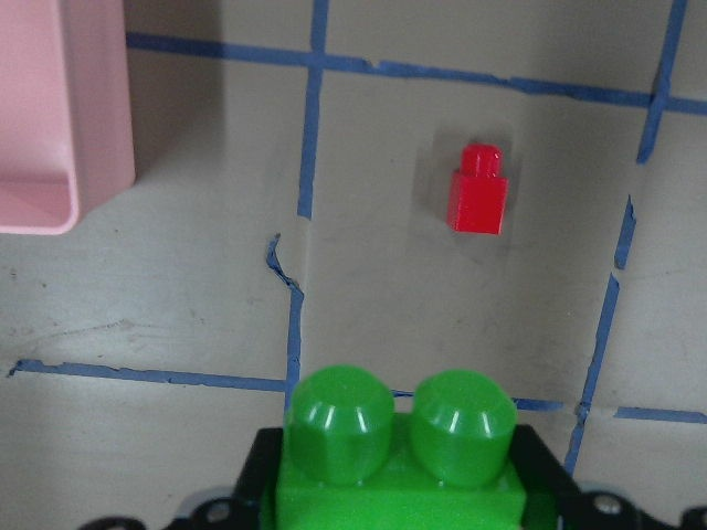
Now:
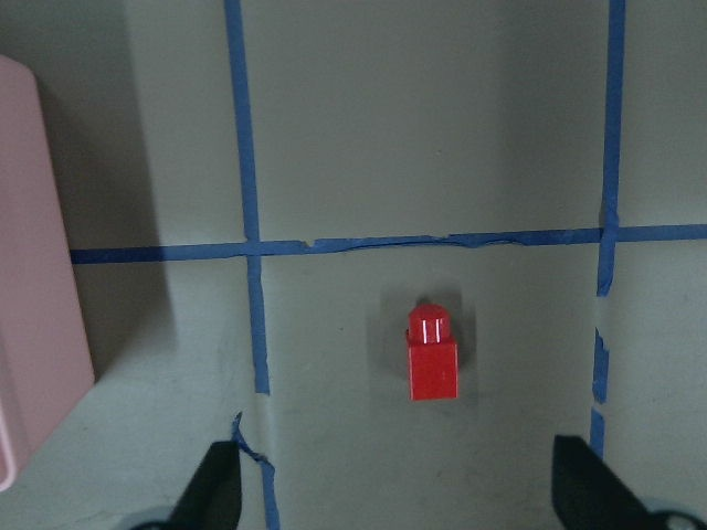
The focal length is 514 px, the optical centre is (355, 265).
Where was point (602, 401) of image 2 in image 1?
[621, 268]
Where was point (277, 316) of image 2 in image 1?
[331, 138]
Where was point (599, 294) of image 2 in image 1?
[638, 161]
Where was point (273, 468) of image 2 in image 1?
[302, 295]
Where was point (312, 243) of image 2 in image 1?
[376, 64]
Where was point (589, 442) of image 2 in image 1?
[602, 306]
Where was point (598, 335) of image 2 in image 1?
[629, 202]
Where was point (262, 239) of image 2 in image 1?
[327, 51]
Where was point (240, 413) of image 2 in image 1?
[278, 234]
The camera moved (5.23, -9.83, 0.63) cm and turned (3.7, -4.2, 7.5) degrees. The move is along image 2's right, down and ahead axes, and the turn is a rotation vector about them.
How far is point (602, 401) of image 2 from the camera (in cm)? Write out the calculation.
Same point in image 1: (621, 268)
Lens distortion: small
Corrected for the turn = (621, 268) rotated by (-3.7, 4.2, -7.5) degrees = (671, 263)
Parallax in y = 263 − 401 = -138 px
Pixels from centre = 263 − 265 = -2 px
Depth = (focal length × move down − pixels from centre × move ahead) ÷ parallax = (514 × (-9.83) − (-2) × 0.63) ÷ (-138) = (-5052.62 − (-1.26)) ÷ (-138) = -5051.36 ÷ (-138) = 36.6 cm
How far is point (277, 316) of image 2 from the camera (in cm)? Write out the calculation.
Same point in image 1: (331, 138)
Lens distortion: small
Corrected for the turn = (331, 138) rotated by (-3.7, 4.2, -7.5) degrees = (355, 175)
Parallax in y = 175 − 316 = -141 px
Pixels from centre = 175 − 265 = -90 px
Depth = (focal length × move down − pixels from centre × move ahead) ÷ parallax = (514 × (-9.83) − (-90) × 0.63) ÷ (-141) = (-5052.62 − (-56.7)) ÷ (-141) = -4995.92 ÷ (-141) = 35.4 cm
